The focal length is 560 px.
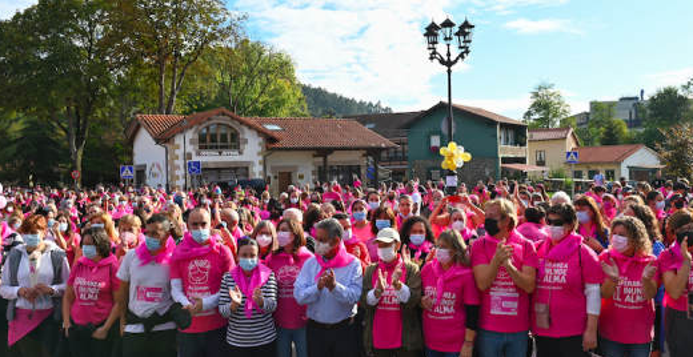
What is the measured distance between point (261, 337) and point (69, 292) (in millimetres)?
1735

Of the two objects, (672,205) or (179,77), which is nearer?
(672,205)

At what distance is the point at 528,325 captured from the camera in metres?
4.24

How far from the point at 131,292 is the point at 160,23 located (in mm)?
35098

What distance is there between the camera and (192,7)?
36849mm

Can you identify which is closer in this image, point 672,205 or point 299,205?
point 672,205

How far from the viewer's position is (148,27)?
35.7 m

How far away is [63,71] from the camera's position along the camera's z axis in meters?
38.2

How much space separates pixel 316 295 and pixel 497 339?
4.66ft

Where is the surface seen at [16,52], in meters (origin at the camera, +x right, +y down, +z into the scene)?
(-21.70, -8.27, 37.48)

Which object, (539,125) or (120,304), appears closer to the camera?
(120,304)

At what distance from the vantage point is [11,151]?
52933 mm

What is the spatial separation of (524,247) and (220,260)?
2.48 meters

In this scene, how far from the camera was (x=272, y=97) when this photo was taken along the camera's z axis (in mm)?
50854

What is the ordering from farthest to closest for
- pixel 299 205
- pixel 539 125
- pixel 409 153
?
pixel 539 125 → pixel 409 153 → pixel 299 205

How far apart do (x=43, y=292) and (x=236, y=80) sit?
46742mm

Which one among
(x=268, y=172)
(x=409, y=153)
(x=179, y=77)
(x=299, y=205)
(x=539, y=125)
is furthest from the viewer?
(x=539, y=125)

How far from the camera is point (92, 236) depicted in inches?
189

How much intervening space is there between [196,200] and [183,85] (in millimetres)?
29236

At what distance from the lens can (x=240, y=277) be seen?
458cm

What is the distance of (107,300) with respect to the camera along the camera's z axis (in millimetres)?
4822

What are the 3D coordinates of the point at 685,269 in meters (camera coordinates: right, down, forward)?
(2.45, 0.66, 4.05)

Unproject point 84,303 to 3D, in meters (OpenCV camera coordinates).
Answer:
(-2.23, 1.06, 4.78)
